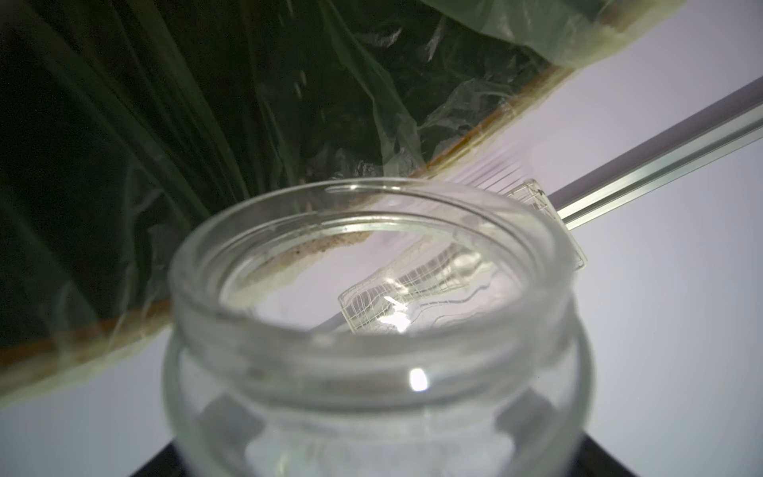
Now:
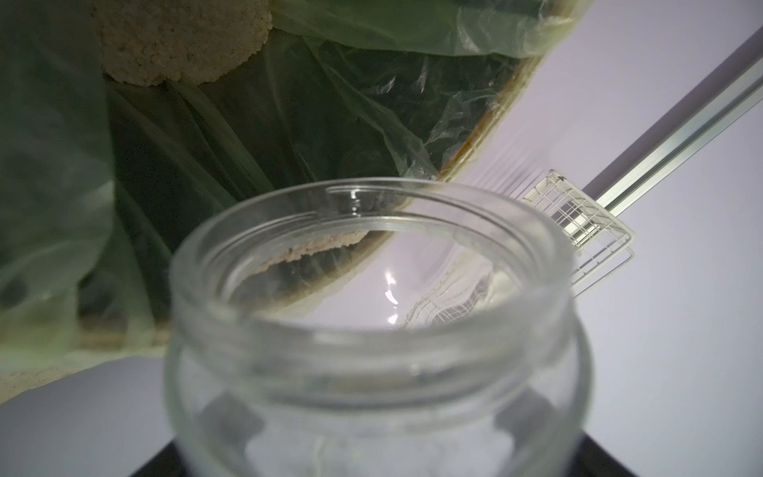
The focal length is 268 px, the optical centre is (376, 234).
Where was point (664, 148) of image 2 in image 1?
[641, 172]
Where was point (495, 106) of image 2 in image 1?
[507, 109]
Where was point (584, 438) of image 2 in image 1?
on the gripper
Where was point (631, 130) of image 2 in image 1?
[615, 147]
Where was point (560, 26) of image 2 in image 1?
[613, 40]
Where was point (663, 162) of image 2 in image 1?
[634, 186]
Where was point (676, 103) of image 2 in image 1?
[663, 132]
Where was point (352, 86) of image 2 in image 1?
[345, 25]
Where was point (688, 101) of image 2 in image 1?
[674, 133]
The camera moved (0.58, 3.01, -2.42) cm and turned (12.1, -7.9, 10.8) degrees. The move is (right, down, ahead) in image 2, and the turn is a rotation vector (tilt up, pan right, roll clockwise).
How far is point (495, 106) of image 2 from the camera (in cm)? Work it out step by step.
Match in image 1: (507, 109)
Lens distortion: small, but non-square pixels can throw off triangulation
Depth by eye ≈ 17.8 cm
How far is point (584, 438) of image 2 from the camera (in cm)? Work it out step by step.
Match in image 1: it moves with the camera, so can't triangulate
Depth by eye ≈ 6.9 cm
